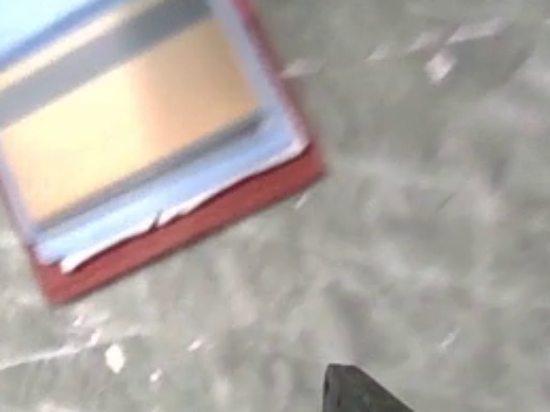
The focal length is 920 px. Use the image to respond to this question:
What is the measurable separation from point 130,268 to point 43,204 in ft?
0.121

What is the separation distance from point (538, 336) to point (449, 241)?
0.129 ft

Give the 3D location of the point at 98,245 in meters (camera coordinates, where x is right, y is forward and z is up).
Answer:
(-0.060, 0.305, -0.013)

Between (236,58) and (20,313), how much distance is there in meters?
0.116

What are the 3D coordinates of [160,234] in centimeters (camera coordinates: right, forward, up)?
(-3.9, 30.4, -1.0)

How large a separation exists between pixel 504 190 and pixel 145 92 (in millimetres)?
119

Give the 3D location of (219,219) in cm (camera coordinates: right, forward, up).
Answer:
(-1.9, 30.3, -0.5)

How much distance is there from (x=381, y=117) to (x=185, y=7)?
2.89 inches

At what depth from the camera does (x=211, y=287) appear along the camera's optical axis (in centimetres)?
30.7

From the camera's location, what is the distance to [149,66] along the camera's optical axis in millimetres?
307

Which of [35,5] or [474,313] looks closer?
[474,313]

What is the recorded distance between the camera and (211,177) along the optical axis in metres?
0.301

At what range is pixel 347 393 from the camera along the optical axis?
0.424 feet

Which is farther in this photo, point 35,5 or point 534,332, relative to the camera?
point 35,5

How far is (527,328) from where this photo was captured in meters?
0.289

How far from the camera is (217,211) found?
30.3cm

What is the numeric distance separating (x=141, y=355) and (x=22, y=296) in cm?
4.9

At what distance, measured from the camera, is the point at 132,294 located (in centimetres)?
31.1

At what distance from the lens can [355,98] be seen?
0.305m

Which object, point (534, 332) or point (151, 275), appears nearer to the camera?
point (534, 332)

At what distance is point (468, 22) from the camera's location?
30.2 cm
